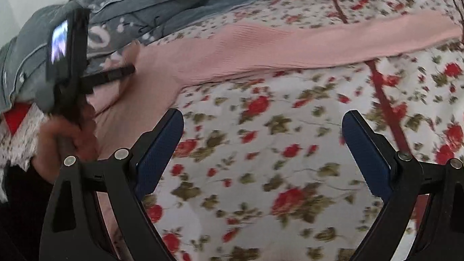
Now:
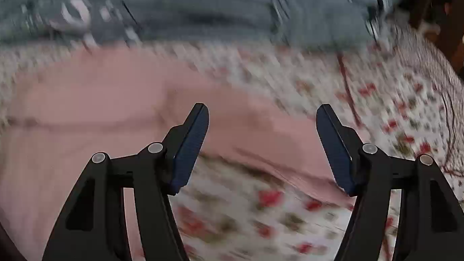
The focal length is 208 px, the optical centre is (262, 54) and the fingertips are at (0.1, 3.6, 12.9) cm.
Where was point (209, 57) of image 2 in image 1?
[210, 27]
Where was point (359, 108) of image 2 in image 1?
[353, 20]
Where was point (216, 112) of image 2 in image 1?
[215, 60]
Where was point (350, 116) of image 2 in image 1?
[340, 25]
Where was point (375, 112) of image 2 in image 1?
[369, 18]
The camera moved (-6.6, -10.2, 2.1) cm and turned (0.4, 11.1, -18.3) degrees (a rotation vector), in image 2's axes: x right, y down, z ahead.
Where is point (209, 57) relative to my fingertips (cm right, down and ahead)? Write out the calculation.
In image 1: (210, 27)
Lens distortion: small
Without the rotation = (210, 27) rotated by (-0.4, -11.1, 18.3) degrees = (177, 4)
Parallax in y = 4 - 57 = -53 px
Pixels from centre = 4 - 54 = -50 px
Depth = (focal length * move down - pixels from centre * move ahead) / parallax = (208 * (-10.2) - (-50) * 2.1) / (-53) = (-2121.6 - (-105)) / (-53) = -2016.6 / (-53) = 38.0 cm
Right of the camera: about -10.0 cm
Down from the camera: about 0.5 cm
Offset = (right, down, depth) - fingertips = (-10.0, 0.5, 38.0) - (0.1, 3.6, 12.9) = (-10.1, -3.1, 25.1) cm
Between the fingers? no
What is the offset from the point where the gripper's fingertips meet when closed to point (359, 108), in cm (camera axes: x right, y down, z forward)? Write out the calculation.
In image 1: (353, 20)
Lens distortion: too large to triangulate
Depth: about 30.2 cm
Right of the camera: about 15.7 cm
Down from the camera: about 8.7 cm
Offset = (right, down, depth) - fingertips = (15.7, 8.7, 30.2) - (0.1, 3.6, 12.9) = (15.6, 5.1, 17.3) cm
Between the fingers? no
